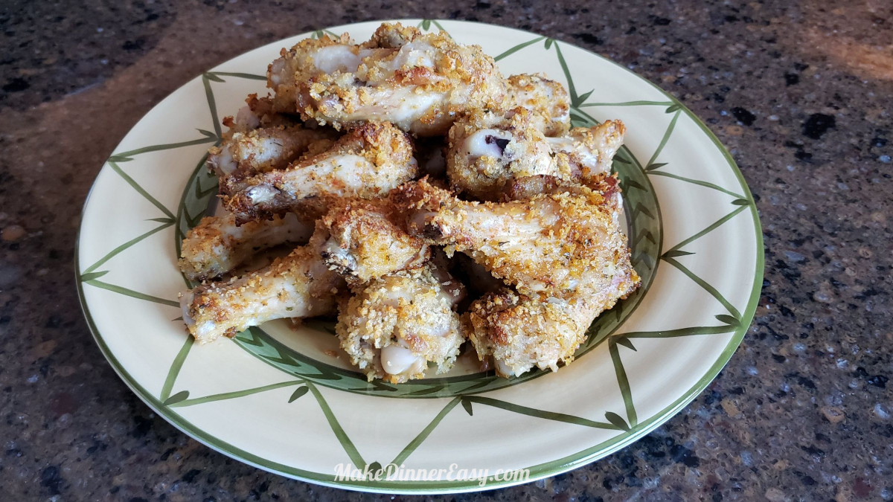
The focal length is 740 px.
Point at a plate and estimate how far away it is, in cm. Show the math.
Pixel: (463, 405)
Edges: (88, 314), (757, 288)
Size in the image = sqrt((757 - 88)**2 + (314 - 288)**2) = 670 px
Physical size ~ 26.1 cm
Depth = focal length * physical size / size in the image = 740 * 26.1 / 670 = 28.8 cm
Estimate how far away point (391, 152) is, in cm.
29.7
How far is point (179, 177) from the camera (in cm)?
35.4
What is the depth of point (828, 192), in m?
0.38
